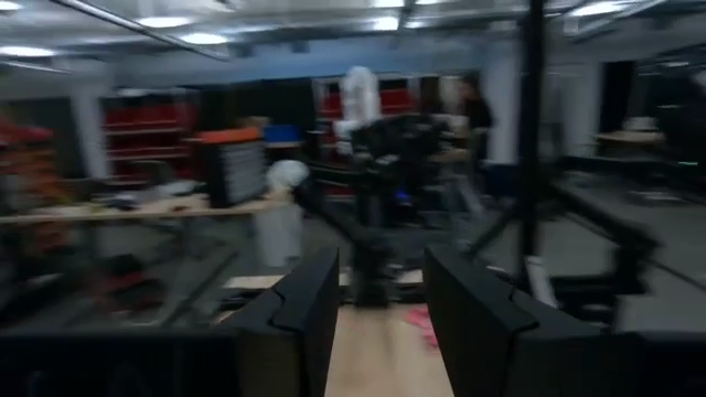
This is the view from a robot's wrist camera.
range to the spot at (378, 304) - 0.84m.
the spot at (204, 79) camera distance - 5.06m.
sensor-to-spot at (28, 298) distance - 2.98m.
